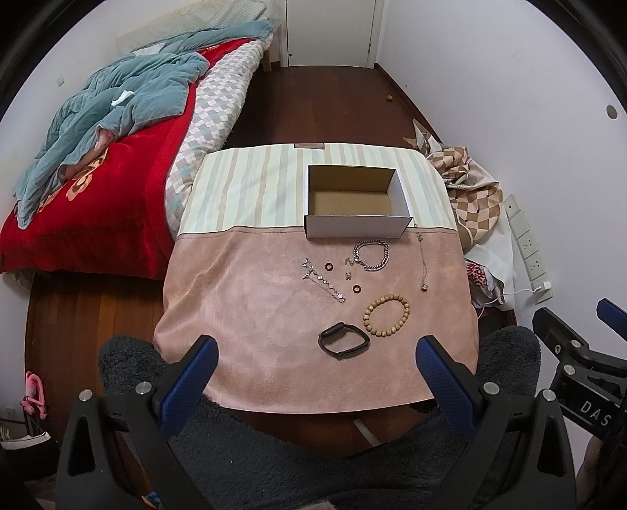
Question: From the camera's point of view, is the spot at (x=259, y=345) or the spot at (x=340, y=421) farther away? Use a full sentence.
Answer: Between the spot at (x=340, y=421) and the spot at (x=259, y=345), the greater distance from the camera belongs to the spot at (x=340, y=421).

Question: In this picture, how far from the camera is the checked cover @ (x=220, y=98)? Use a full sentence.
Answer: As far as I can tell, the checked cover @ (x=220, y=98) is 64.3 cm from the camera.

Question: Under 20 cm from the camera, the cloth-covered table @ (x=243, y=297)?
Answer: nope

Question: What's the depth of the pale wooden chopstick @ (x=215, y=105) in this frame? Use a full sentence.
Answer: The camera can't see the pale wooden chopstick from here.

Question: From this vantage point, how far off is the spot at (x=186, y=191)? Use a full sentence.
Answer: The z-distance from the camera to the spot at (x=186, y=191) is 47.8 cm.

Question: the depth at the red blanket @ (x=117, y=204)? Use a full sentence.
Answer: As far as I can tell, the red blanket @ (x=117, y=204) is 42.2 cm from the camera.

